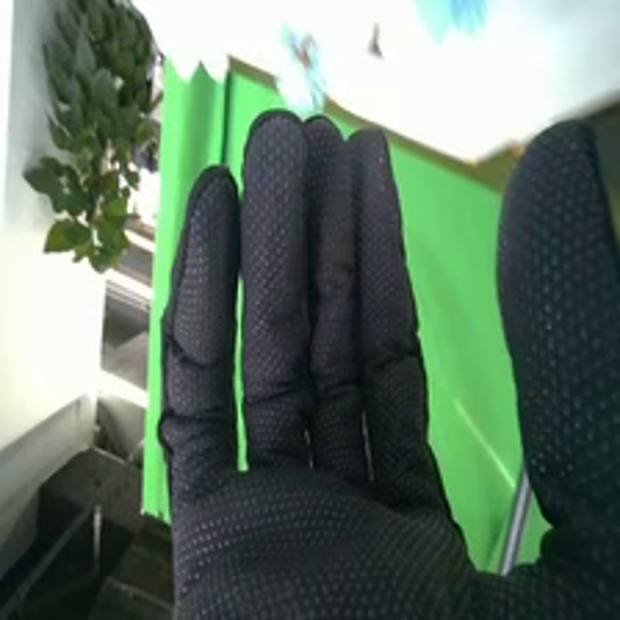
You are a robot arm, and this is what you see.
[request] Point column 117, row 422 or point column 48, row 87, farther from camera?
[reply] Point column 117, row 422.
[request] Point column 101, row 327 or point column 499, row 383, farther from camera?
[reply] Point column 101, row 327.
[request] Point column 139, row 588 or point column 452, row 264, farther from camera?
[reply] Point column 139, row 588.
